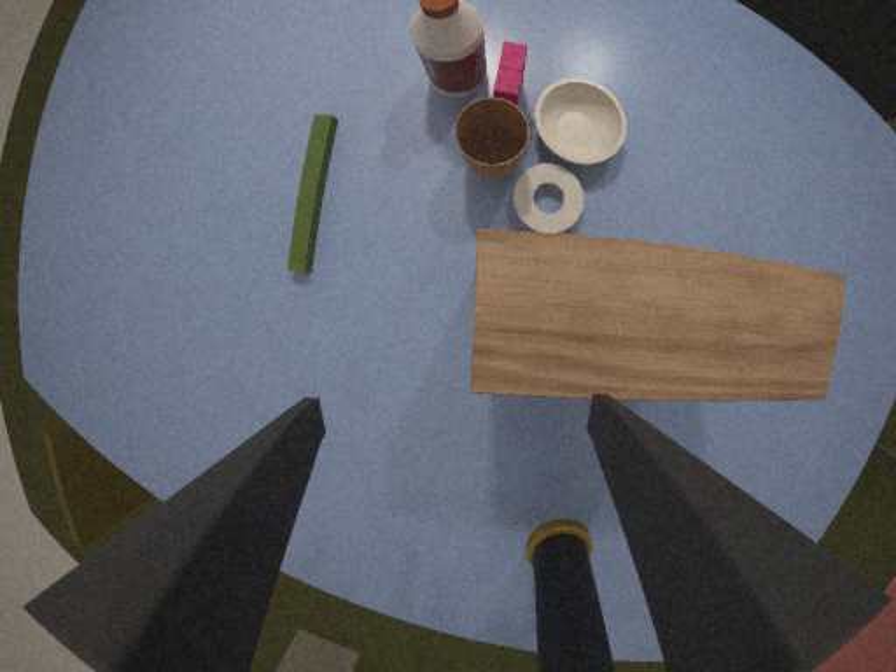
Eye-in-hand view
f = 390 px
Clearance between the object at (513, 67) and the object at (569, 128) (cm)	1.8
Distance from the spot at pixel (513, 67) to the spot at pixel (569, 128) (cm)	10.9
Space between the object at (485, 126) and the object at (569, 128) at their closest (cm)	1.8
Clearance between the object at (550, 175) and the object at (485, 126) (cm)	0.9
